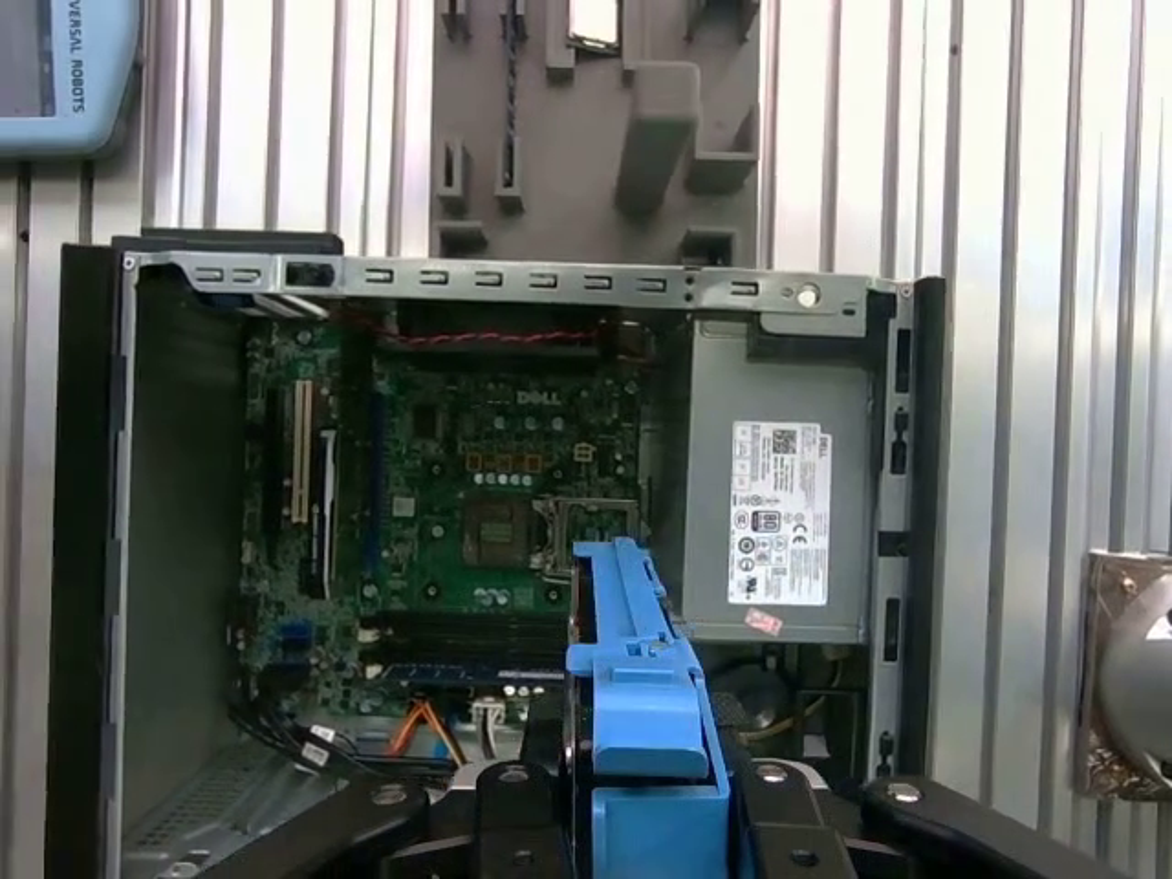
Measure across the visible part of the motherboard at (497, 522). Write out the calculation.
Actual span ≈ 24.4 cm
Opposite edges: (244, 514), (641, 527)
Span in the image = sqrt((641 - 244)^2 + (527 - 514)^2) = 397 px
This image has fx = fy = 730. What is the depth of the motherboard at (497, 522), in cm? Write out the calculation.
Distance = focal length * actual span / span in the image = 730 * 24.4 / 397 = 44.9 cm
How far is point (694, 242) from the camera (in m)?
0.43
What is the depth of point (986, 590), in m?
0.47
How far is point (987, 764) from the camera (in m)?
0.47
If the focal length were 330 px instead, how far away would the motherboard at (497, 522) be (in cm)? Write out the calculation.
Distance = focal length * actual span / span in the image = 330 * 24.4 / 397 = 20.3 cm
